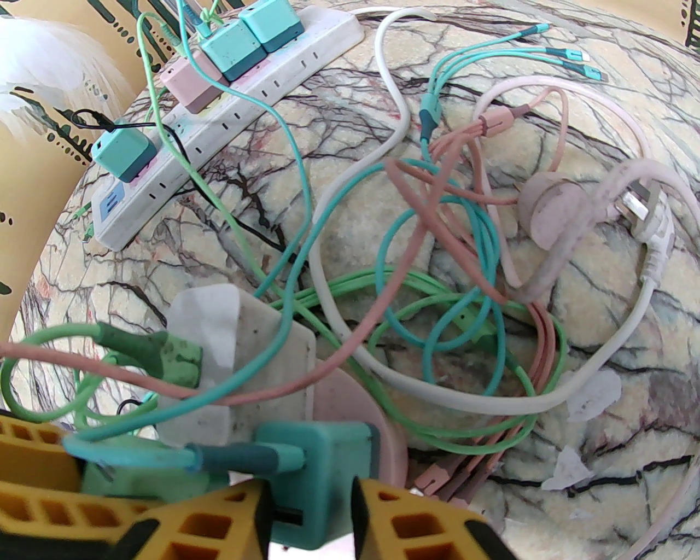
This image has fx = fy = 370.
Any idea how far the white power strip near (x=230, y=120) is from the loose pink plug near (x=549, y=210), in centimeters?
about 24.1 centimeters

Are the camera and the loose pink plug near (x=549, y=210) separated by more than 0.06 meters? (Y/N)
Y

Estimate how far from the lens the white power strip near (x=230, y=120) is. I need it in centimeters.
about 27.0 centimeters

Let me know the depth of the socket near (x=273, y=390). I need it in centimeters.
about 10.1 centimeters

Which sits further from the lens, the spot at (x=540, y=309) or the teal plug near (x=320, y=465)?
the spot at (x=540, y=309)

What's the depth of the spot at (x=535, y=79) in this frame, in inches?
about 7.1 inches

